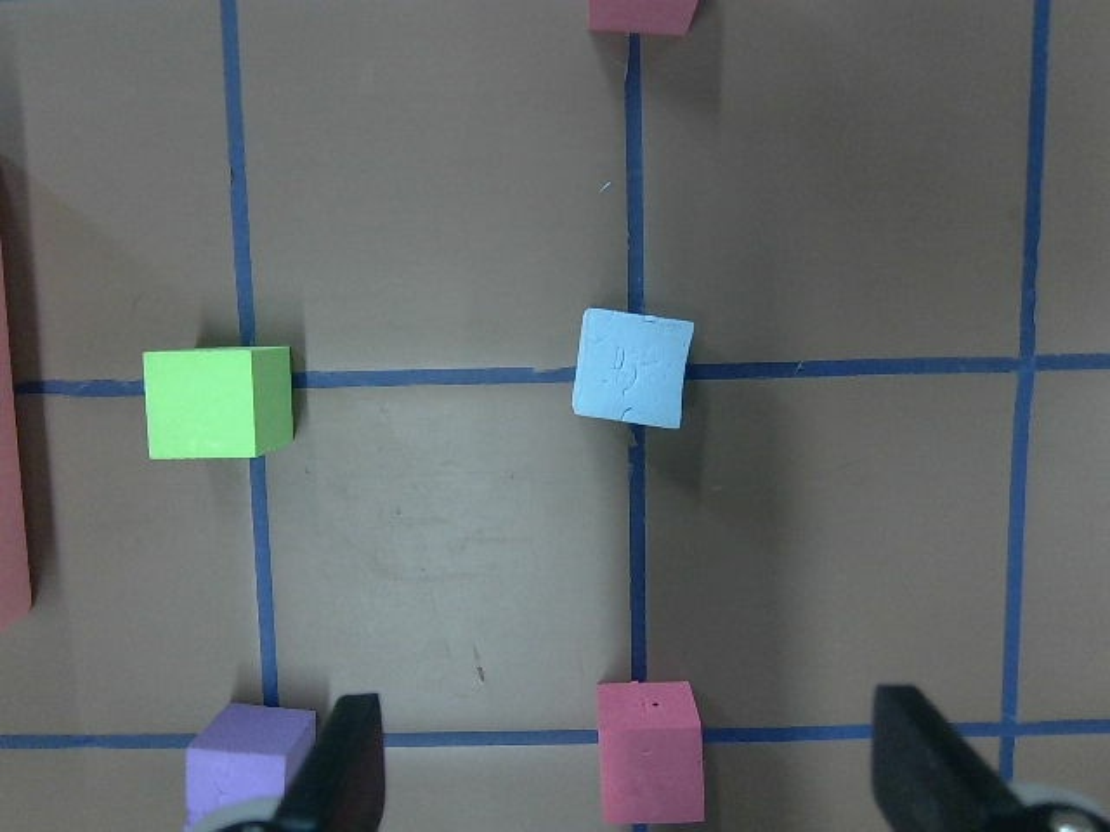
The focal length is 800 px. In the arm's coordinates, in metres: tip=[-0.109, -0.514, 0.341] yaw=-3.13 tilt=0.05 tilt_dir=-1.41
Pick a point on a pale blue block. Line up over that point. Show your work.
Pale blue block: at (630, 373)
Where the gripper would land: (588, 473)
Gap right in the picture ~ 0.023 m
Gap up in the picture ~ 0.064 m
Picture right, in the arm's axes = (cos(yaw), sin(yaw)) = (cos(-3.13), sin(-3.13)) = (-1.000, -0.012)
Picture up, in the arm's axes = (-sin(yaw), cos(yaw)) = (0.012, -1.000)
Move = gap right * picture right + gap up * picture up = 0.023 * (-1.000, -0.012) + 0.064 * (0.012, -1.000) = (-0.022, -0.064) m
Target = tip + move = (-0.109, -0.514) + (-0.022, -0.064) = (-0.131, -0.578) m
Distance to move = sqrt((-0.022)**2 + (-0.064)**2) = 0.068 m
Already lined up (within 0.02 m)? 0.068 >= 0.02, so no
